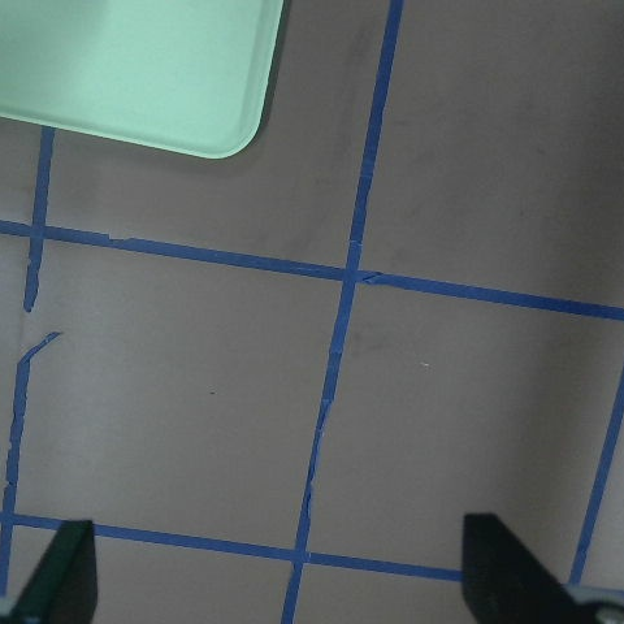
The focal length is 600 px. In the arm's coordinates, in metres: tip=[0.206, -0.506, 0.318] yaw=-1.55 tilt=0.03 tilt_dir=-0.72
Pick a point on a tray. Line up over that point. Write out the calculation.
Tray: at (168, 74)
Where the gripper would land: (241, 355)
Gap right in the image: about -0.049 m
Gap up in the image: about 0.211 m
Image right, in the arm's axes = (cos(yaw), sin(yaw)) = (cos(-1.55), sin(-1.55)) = (0.021, -1.000)
Image up, in the arm's axes = (-sin(yaw), cos(yaw)) = (1.000, 0.021)
Move = gap right * image right + gap up * image up = -0.049 * (0.021, -1.000) + 0.211 * (1.000, 0.021) = (0.210, 0.053) m
New position = tip + move = (0.206, -0.506) + (0.210, 0.053) = (0.416, -0.453) m
Distance to move = sqrt(0.210^2 + 0.053^2) = 0.217 m
Lined up to begin with (within 0.02 m)? 0.217 >= 0.02, so no
